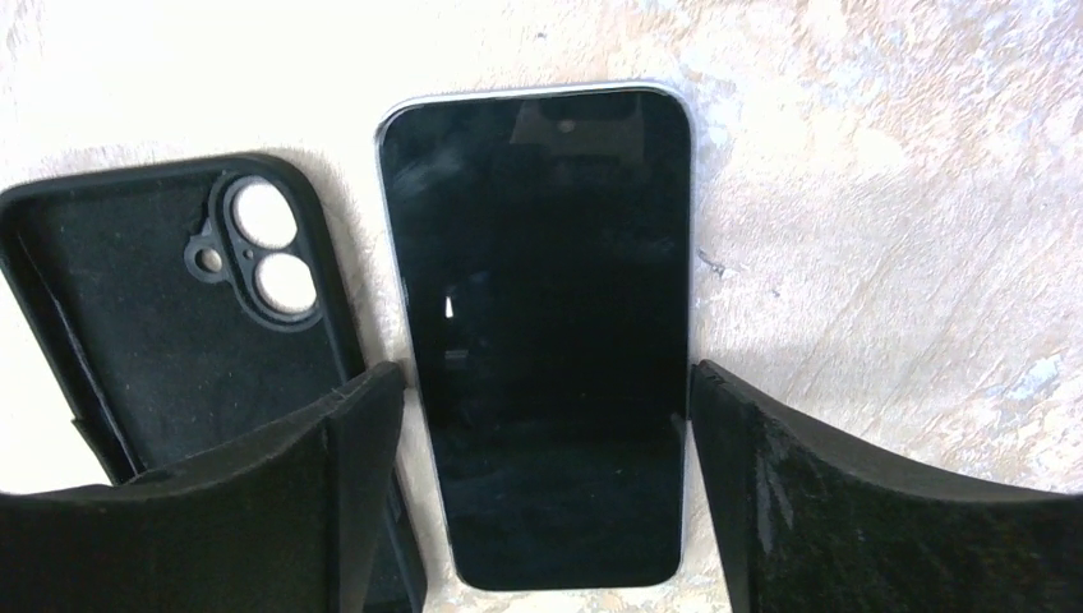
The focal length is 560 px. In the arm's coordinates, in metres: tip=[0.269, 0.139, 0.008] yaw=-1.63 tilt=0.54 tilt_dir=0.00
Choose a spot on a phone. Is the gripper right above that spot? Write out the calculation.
Phone: pixel (141, 282)
Where the gripper would land: (545, 372)
Offset right in the picture ≈ -0.102 m
Offset up in the picture ≈ 0.027 m
Picture right, in the arm's axes = (cos(yaw), sin(yaw)) = (cos(-1.63), sin(-1.63)) = (-0.059, -0.998)
Picture up, in the arm's axes = (-sin(yaw), cos(yaw)) = (0.998, -0.059)
Move = offset right × picture right + offset up × picture up = -0.102 × (-0.059, -0.998) + 0.027 × (0.998, -0.059) = (0.033, 0.100) m
Target = tip + move = (0.269, 0.139) + (0.033, 0.100) = (0.302, 0.239) m
Length of the move = √(0.033² + 0.100²) = 0.105 m
Lined up (within 0.02 m)? 0.105 ≥ 0.02, so no
